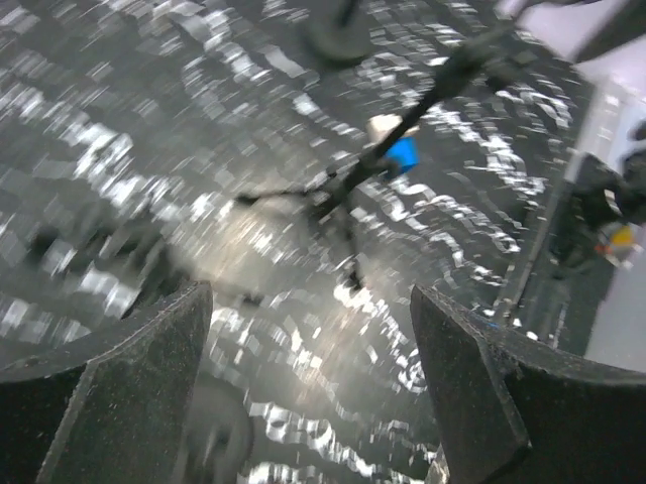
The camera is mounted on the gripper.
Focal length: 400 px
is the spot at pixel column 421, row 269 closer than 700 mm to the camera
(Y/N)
Y

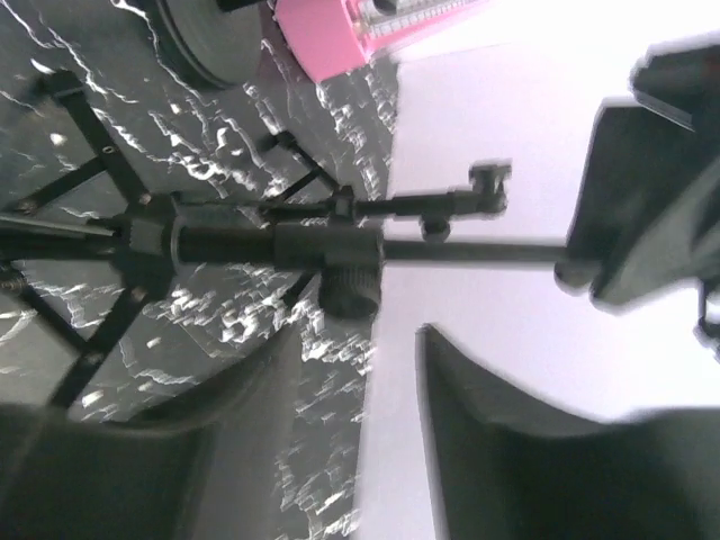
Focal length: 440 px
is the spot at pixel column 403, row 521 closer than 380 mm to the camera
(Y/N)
N

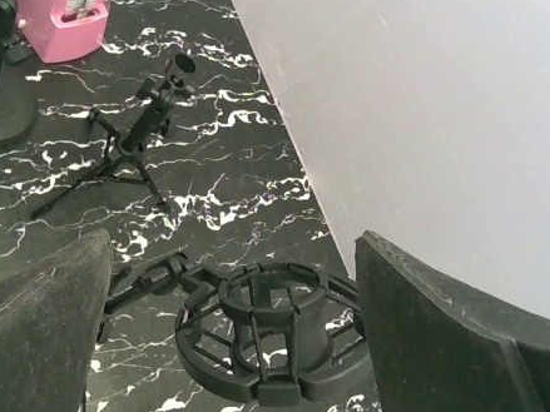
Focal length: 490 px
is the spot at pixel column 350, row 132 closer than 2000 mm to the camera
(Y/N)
Y

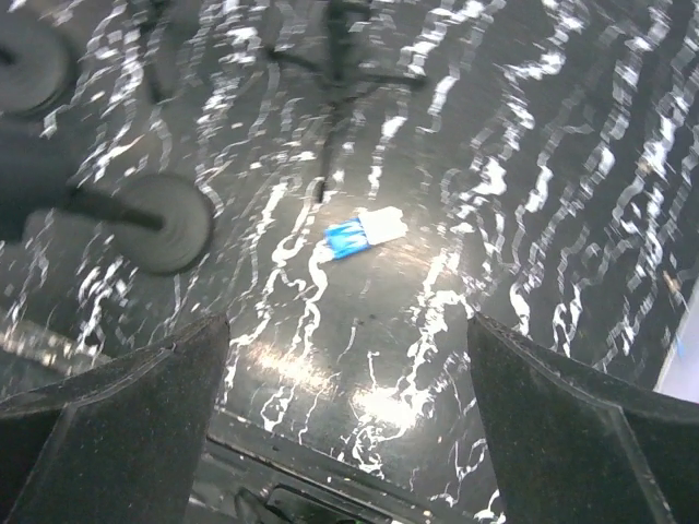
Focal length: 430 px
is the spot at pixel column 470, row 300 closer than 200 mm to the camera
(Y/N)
N

